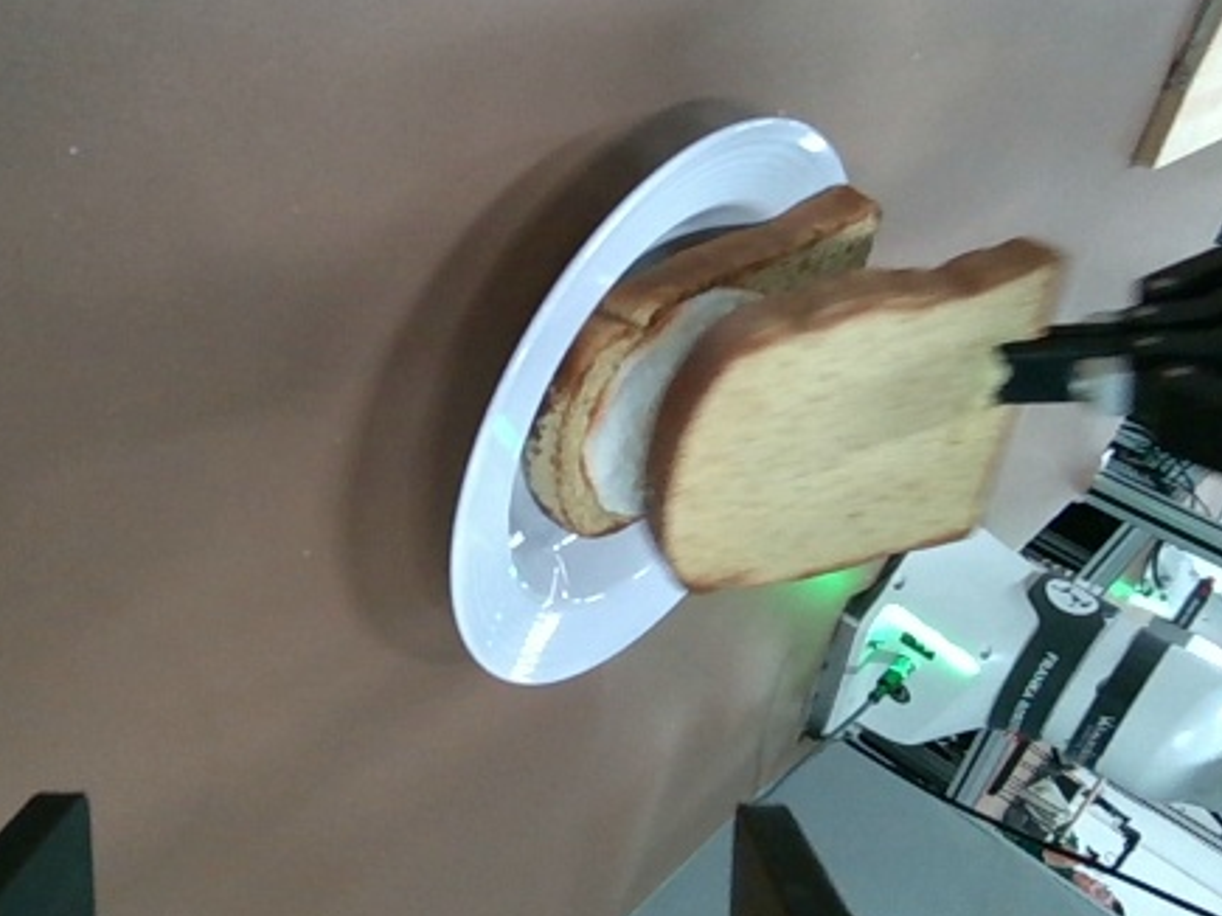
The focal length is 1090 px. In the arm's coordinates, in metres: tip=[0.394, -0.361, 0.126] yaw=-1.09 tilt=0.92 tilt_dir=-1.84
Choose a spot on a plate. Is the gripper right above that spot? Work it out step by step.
Plate: pixel (532, 597)
Going straight down, the gripper lands at: (13, 469)
Offset right in the image ~ 0.145 m
Offset up in the image ~ -0.130 m
Image right, in the arm's axes = (cos(yaw), sin(yaw)) = (cos(-1.09), sin(-1.09)) = (0.462, -0.887)
Image up, in the arm's axes = (-sin(yaw), cos(yaw)) = (0.887, 0.462)
Move = offset right * image right + offset up * image up = 0.145 * (0.462, -0.887) + (-0.130) * (0.887, 0.462) = (-0.048, -0.189) m
Goal = tip + move = (0.394, -0.361) + (-0.048, -0.189) = (0.346, -0.550) m
Length of the move = sqrt((-0.048)**2 + (-0.189)**2) = 0.195 m
Lined up (within 0.02 m)? 0.195 >= 0.02, so no
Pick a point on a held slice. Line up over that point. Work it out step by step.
Held slice: pixel (827, 428)
Going straight down, the gripper lands at: (13, 469)
Offset right in the image ~ 0.215 m
Offset up in the image ~ -0.059 m, ignoring height (the point only appears above the landing spot because of the viewpoint)
Image right, in the arm's axes = (cos(yaw), sin(yaw)) = (cos(-1.09), sin(-1.09)) = (0.462, -0.887)
Image up, in the arm's axes = (-sin(yaw), cos(yaw)) = (0.887, 0.462)
Move = offset right * image right + offset up * image up = 0.215 * (0.462, -0.887) + (-0.059) * (0.887, 0.462) = (0.047, -0.218) m
Goal = tip + move = (0.394, -0.361) + (0.047, -0.218) = (0.441, -0.579) m
Length of the move = sqrt(0.047**2 + (-0.218)**2) = 0.223 m
Lined up before moving (within 0.02 m)? 0.223 >= 0.02, so no
